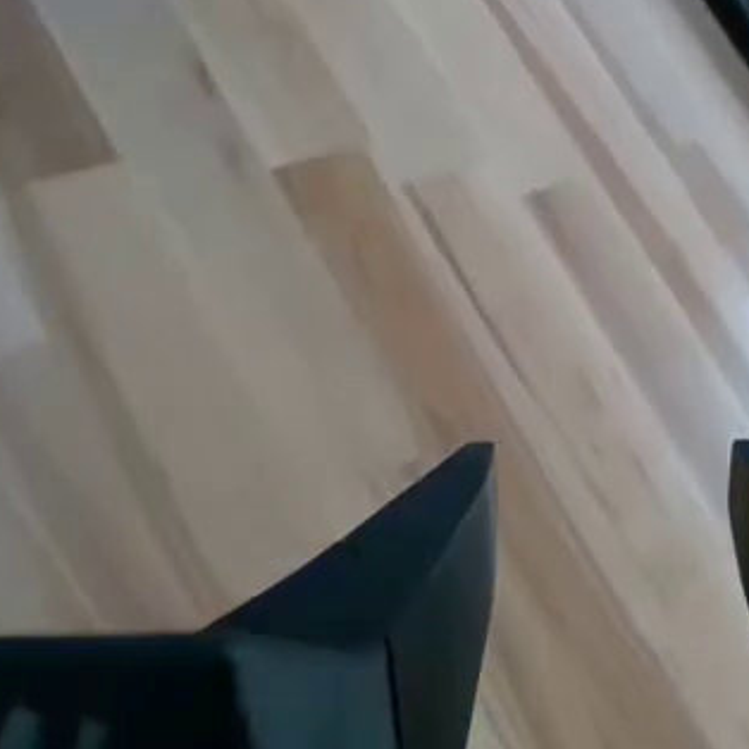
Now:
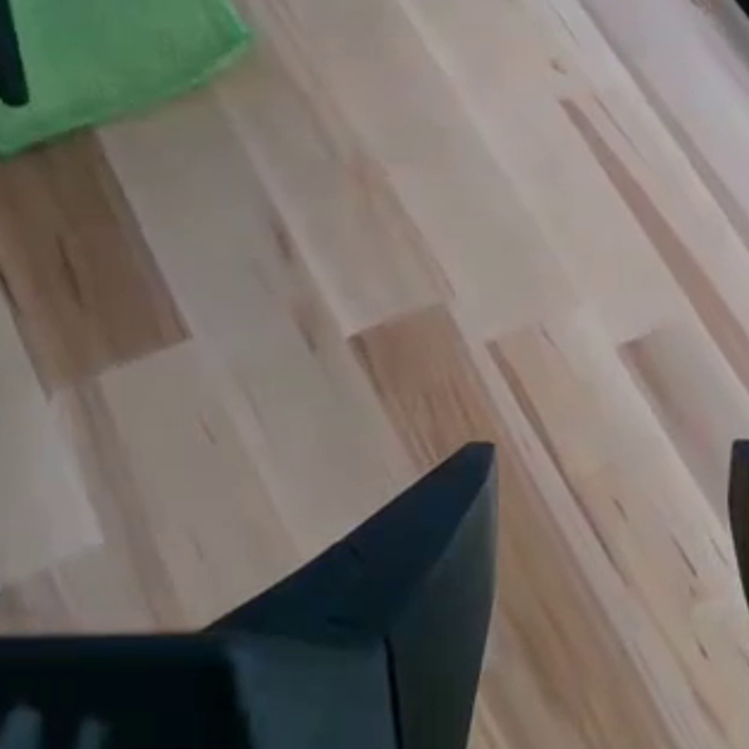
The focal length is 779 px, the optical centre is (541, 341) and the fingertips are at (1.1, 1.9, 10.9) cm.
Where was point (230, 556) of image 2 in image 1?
[171, 361]
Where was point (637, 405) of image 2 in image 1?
[542, 249]
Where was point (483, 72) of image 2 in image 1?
out of view
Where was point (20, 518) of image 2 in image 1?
out of view
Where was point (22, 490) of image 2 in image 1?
out of view
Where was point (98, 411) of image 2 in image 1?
[31, 222]
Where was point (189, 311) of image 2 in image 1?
[115, 134]
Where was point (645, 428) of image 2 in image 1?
[551, 271]
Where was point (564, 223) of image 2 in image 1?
[473, 84]
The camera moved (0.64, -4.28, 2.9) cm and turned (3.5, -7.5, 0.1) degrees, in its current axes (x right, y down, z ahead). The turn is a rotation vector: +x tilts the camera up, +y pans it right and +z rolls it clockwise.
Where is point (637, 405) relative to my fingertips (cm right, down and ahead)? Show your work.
In image 1: (542, 249)
Lens distortion: small
Corrected for the turn = (542, 249) rotated by (-3.5, 7.5, -0.1) degrees = (644, 296)
Parallax in y = 296 − 405 = -109 px
Pixels from centre = 296 − 341 = -45 px
Depth = (focal length × move down − pixels from centre × move ahead) / parallax = (779 × (-4.28) − (-45) × 2.9) / (-109) = (-3334.12 − (-130.5)) / (-109) = -3203.62 / (-109) = 29.4 cm
Right of the camera = (x − centre x) × depth / focal length = (637 − 541) × 29.4 / 779 = 3.6 cm
Down from the camera = (y − centre y) × depth / focal length = (405 − 341) × 29.4 / 779 = 2.4 cm
Offset = (right, down, depth) − fingertips = (3.6, 2.4, 29.4) − (1.1, 1.9, 10.9) = (2.5, 0.5, 18.5) cm
Between the fingers? no
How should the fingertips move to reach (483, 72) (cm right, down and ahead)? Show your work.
In image 1: out of view, so can't triangulate
Depth by eye ≈ 33.9 cm
Right of the camera = (x − centre x) × depth / focal length = (483 − 541) × 33.9 / 779 = -2.5 cm
Down from the camera = (y − centre y) × depth / focal length = (72 − 341) × 33.9 / 779 = -11.7 cm
Offset = (right, down, depth) − fingertips = (-2.5, -11.7, 33.9) − (1.1, 1.9, 10.9) = (-3.6, -13.6, 23.0) cm
Between the fingers? no
